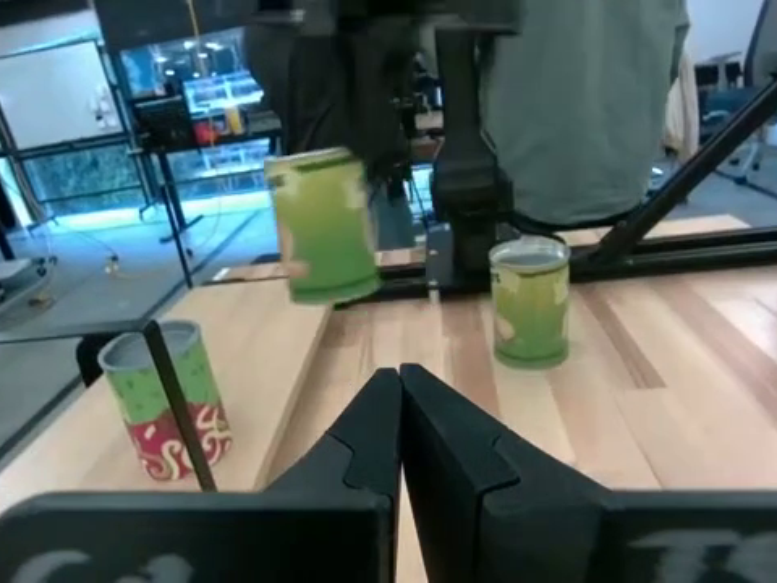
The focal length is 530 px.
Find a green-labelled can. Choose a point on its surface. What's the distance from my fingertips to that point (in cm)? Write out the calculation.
Where the fingertips would meet: pixel (395, 388), depth ~ 11.0 cm
Green-labelled can: pixel (318, 178), depth ~ 33.6 cm
Ahead = object depth - fingertip depth = 33.6 - 11.0 = 22.6 cm
Right of the fingertips ~ -2.8 cm
Down from the fingertips ~ -9.4 cm
Distance = sqrt(ahead**2 + right**2 + down**2) = sqrt(22.6**2 + (-2.8)**2 + (-9.4)**2) = 24.6 cm
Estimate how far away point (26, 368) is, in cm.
250.8
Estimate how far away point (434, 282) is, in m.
0.62
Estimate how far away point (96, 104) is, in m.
3.74
